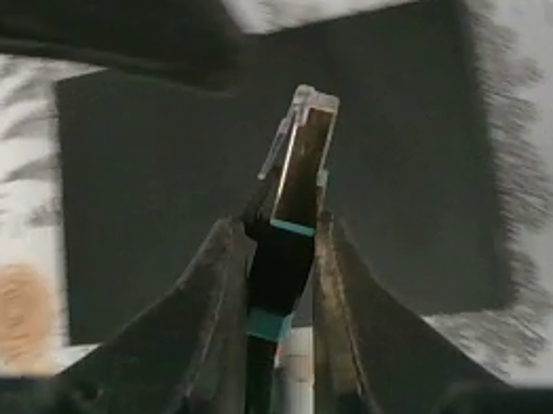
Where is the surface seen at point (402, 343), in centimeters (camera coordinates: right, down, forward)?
(1.3, 1.4, 9.0)

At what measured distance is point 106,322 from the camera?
300 millimetres

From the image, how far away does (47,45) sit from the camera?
0.136 meters

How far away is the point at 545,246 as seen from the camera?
265mm

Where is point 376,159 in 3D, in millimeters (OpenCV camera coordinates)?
(32, -15, 263)

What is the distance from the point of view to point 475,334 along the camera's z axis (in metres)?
0.273

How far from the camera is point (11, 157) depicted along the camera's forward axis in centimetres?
35.3

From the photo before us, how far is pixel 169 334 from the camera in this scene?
3.66 inches

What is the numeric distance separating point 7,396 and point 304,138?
0.350ft

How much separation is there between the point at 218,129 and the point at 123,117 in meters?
0.040

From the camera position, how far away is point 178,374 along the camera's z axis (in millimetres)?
80

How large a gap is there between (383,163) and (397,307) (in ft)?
0.534

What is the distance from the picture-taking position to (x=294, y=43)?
0.905 ft

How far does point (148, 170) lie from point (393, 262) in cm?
9.5

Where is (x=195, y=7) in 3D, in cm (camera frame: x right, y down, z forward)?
(-1.3, -3.2, 12.9)

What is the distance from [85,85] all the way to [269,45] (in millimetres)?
76

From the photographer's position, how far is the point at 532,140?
268 millimetres
